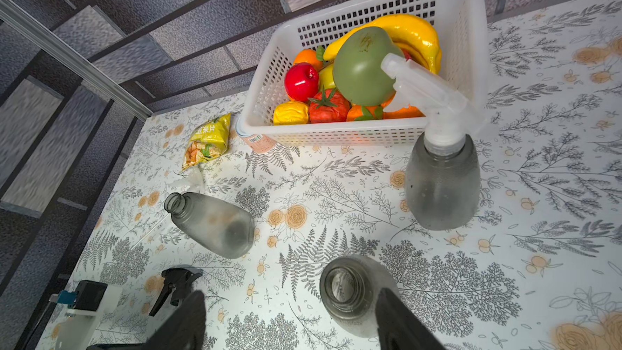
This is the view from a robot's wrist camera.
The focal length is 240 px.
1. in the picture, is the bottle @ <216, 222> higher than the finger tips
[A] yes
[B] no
A
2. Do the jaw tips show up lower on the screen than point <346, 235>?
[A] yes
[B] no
A
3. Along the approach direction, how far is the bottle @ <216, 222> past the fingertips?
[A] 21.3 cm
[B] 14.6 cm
A
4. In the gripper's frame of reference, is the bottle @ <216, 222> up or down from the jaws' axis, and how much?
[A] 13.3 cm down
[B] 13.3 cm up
A
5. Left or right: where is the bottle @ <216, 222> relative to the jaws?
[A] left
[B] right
A
